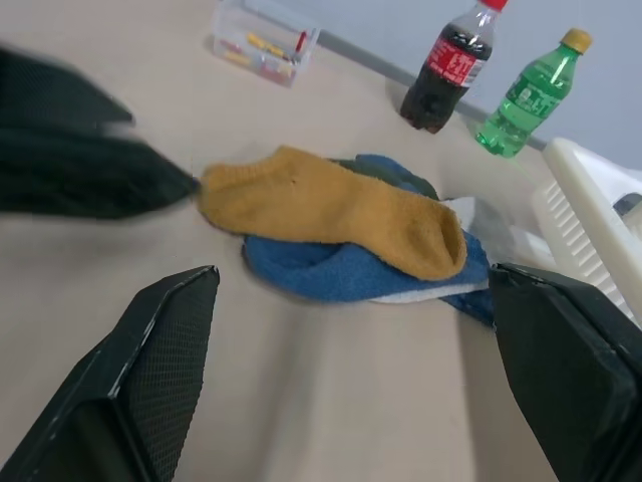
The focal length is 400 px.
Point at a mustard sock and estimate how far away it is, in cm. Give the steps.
Pixel: (293, 196)
Edges: (204, 175), (464, 240)
Apparent span = √((464 - 204)² + (240 - 175)²) = 268 px
Actual span ≈ 16.8 cm
Distance = focal length · actual span / apparent span = 400 · 16.8 / 268 = 25.1 cm
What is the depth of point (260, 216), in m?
0.23
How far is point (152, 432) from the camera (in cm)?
6.4
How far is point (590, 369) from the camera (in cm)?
6.2
